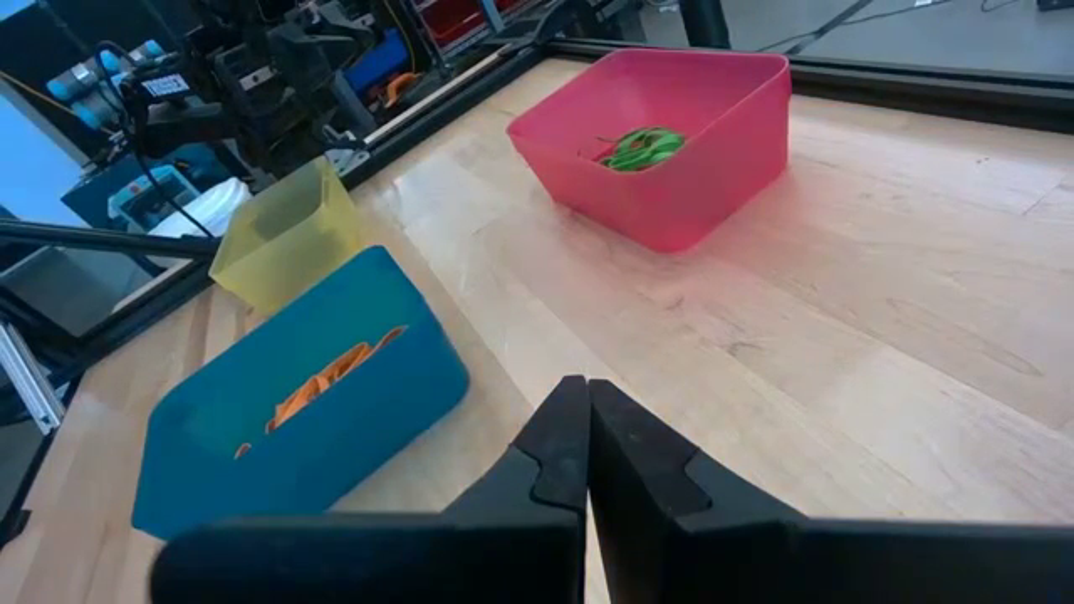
in the photo, does the yellow basket at <292, 240> have to go down or up to get to the blue basket at <304, 463>? Format: JSON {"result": "down"}
The direction from the red rectangular plastic basket at <714, 94> to the blue basket at <304, 463> in the image: down or up? Format: JSON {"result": "down"}
Which side of the image would the red rectangular plastic basket at <714, 94> move toward on its way to the blue basket at <304, 463>, the left or the right? Format: JSON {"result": "left"}
To place the red rectangular plastic basket at <714, 94> at the yellow basket at <292, 240>, which direction across the image would it travel, left or right? Format: JSON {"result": "left"}
Fingers open to 30 cm. Is the blue basket at <304, 463> narrow enough for them? Format: JSON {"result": true}
